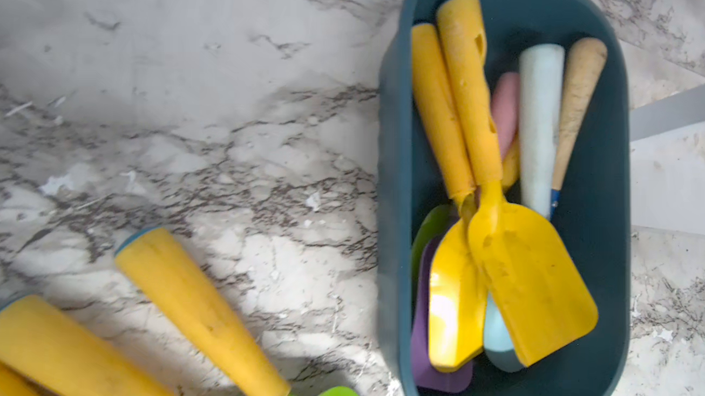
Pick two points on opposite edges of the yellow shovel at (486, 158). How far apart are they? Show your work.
True size ~ 18.5 cm
Opposite edges: (438, 32), (559, 347)
Apparent size = sqrt((559 - 438)**2 + (347 - 32)**2) = 337 px
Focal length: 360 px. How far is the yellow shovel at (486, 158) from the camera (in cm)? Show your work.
Distance from the camera = focal length * true size / apparent size = 360 * 18.5 / 337 = 19.8 cm
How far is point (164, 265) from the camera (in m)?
0.166
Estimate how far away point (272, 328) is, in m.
0.209
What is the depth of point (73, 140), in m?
0.174
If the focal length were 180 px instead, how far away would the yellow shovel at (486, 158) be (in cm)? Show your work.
Distance from the camera = focal length * true size / apparent size = 180 * 18.5 / 337 = 9.9 cm
